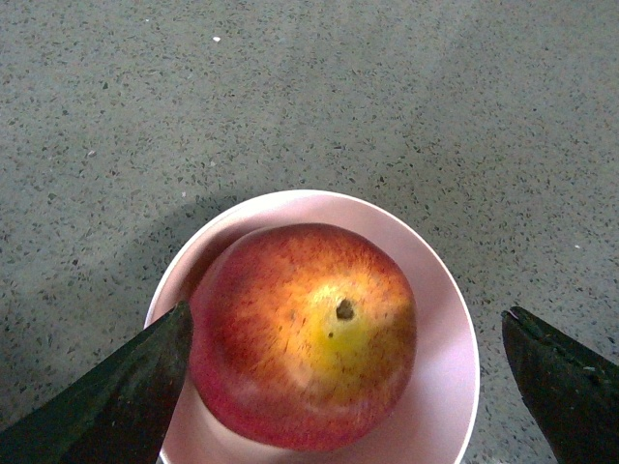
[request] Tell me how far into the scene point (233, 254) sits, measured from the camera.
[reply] About 12.0 centimetres.
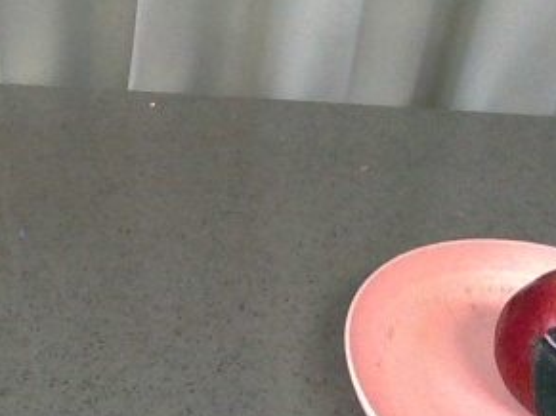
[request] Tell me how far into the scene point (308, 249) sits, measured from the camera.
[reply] About 53.6 centimetres.
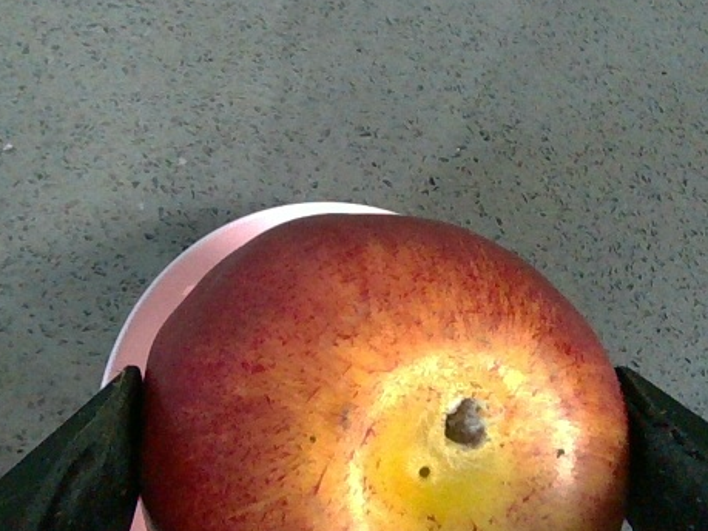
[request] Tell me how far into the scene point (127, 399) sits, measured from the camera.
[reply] About 8.7 centimetres.
